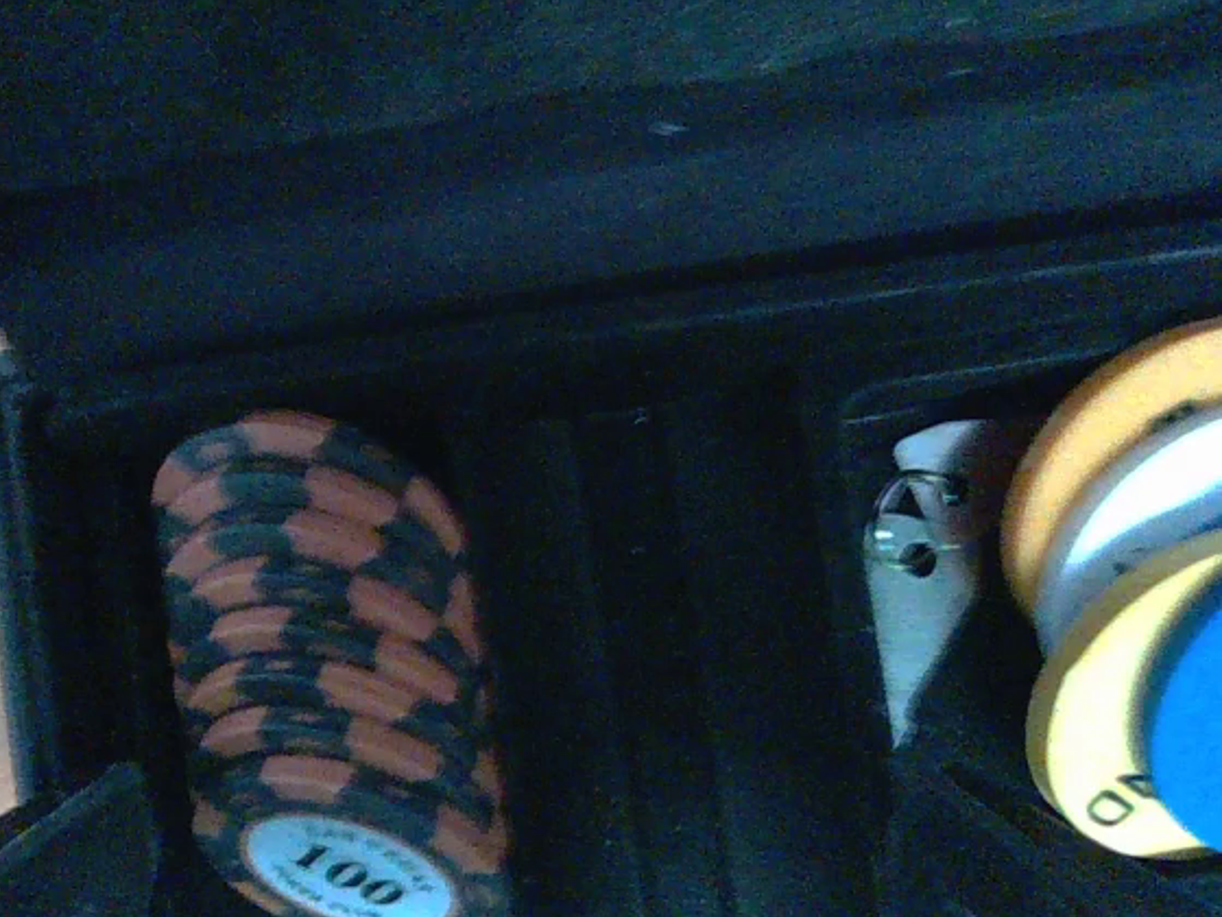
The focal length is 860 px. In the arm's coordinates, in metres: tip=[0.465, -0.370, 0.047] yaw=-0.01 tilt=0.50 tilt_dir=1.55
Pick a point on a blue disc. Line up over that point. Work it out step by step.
Blue disc: pixel (1181, 719)
Spot straight below the gripper: (520, 763)
Offset right in the image ≈ 0.080 m
Offset up in the image ≈ 0.010 m
Image right, in the arm's axes = (cos(yaw), sin(yaw)) = (cos(-0.01), sin(-0.01)) = (1.000, -0.010)
Image up, in the arm's axes = (-sin(yaw), cos(yaw)) = (0.010, 1.000)
Move = offset right × image right + offset up × image up = 0.080 × (1.000, -0.010) + 0.010 × (0.010, 1.000) = (0.080, 0.009) m
Goal = tip + move = (0.465, -0.370) + (0.080, 0.009) = (0.545, -0.361) m
Length of the move = √(0.080² + 0.009²) = 0.081 m
Already lined up (within 0.02 m)? 0.081 ≥ 0.02, so no
